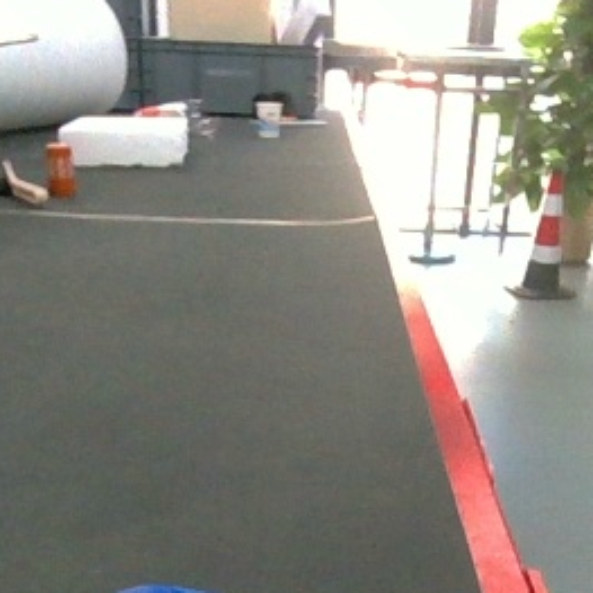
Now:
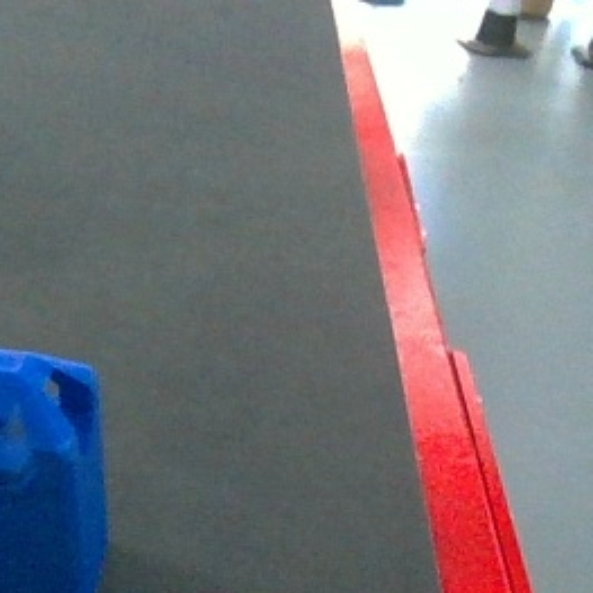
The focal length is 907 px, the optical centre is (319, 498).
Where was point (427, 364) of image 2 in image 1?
[504, 582]
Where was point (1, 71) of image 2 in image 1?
[116, 354]
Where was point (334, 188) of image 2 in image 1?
[408, 432]
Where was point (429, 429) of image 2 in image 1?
out of view
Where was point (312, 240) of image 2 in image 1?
[391, 479]
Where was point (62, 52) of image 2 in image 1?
[166, 336]
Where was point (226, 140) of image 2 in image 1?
[310, 399]
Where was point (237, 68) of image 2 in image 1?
[315, 337]
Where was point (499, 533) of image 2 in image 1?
out of view
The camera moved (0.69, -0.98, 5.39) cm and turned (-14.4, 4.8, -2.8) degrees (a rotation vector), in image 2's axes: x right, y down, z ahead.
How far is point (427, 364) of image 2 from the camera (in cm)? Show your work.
Same point in image 1: (504, 582)
Lens distortion: small
With the camera's turn undone = (504, 582) rotated by (14.4, -4.8, 2.8) degrees = (428, 360)
Disparity in y = 360 − 364 = -4 px, too small to triangulate
Depth ≈ 49.3 cm
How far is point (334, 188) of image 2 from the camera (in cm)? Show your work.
Same point in image 1: (408, 432)
Lens distortion: small
With the camera's turn undone = (408, 432) rotated by (14.4, -4.8, 2.8) degrees = (343, 197)
Disparity in x = 343 − 334 = 9 px, too small to triangulate
Depth ≈ 65.3 cm
